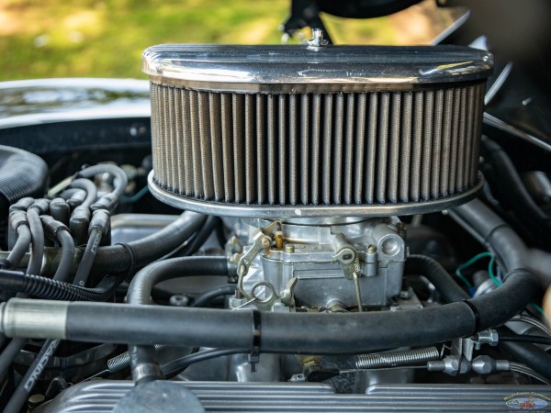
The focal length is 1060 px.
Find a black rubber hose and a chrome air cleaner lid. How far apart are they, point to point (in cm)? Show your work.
Black rubber hose: at (269, 328), depth ≈ 89.5 cm
Chrome air cleaner lid: at (313, 66), depth ≈ 94.1 cm
Gap across the image ≈ 23.0 cm
Depth gap = 94.1 - 89.5 = 4.6 cm
Total distance = √(gap across the image² + depth gap²) = √(23.0² + 4.6²) = 23.5 cm
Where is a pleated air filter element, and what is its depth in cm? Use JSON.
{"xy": [314, 128], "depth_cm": 95.5}
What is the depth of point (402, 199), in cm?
98.9
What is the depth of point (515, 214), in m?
1.256
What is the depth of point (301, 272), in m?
1.011
